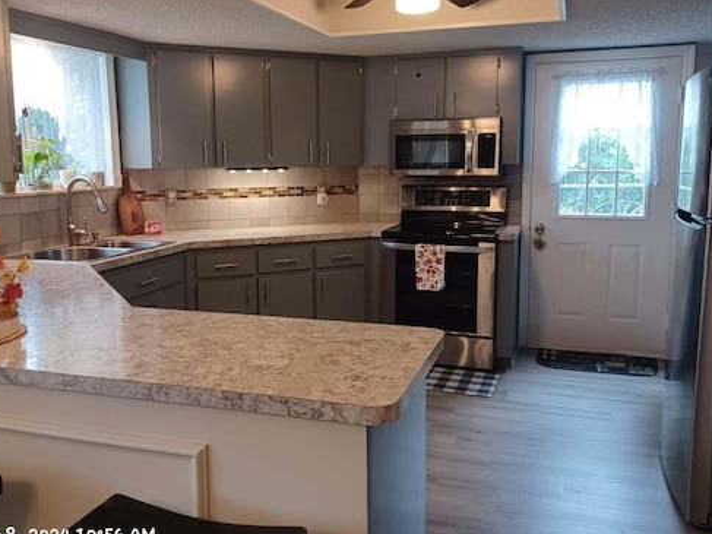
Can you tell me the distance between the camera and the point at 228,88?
4101 millimetres

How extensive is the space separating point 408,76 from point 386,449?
3.43 meters

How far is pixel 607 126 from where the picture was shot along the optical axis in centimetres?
433

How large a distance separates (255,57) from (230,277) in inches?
55.9

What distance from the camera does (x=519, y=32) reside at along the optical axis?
3.66 metres

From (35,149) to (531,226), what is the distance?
124 inches

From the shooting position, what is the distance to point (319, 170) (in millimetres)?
4760

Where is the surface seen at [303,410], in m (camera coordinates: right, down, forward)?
(-0.10, 0.26, 1.20)

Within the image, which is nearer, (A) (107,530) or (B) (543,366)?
(A) (107,530)

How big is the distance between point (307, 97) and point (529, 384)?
230cm

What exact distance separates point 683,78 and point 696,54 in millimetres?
149

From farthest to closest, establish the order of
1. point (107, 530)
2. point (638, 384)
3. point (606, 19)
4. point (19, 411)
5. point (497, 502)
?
point (638, 384), point (606, 19), point (497, 502), point (19, 411), point (107, 530)

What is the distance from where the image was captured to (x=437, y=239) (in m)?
4.12

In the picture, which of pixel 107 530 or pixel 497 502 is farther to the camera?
pixel 497 502

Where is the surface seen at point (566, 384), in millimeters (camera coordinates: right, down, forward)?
(1254, 695, 4004)

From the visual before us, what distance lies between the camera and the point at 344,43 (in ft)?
12.8

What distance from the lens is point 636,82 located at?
4219 millimetres

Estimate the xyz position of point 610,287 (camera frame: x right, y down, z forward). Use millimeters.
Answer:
(1695, 134, 4469)

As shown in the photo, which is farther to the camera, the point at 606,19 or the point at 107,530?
the point at 606,19

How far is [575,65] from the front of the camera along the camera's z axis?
4309mm

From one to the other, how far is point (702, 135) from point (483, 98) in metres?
2.04

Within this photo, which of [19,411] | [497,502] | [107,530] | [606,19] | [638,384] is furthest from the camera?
[638,384]

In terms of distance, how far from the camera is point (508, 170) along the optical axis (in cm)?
457
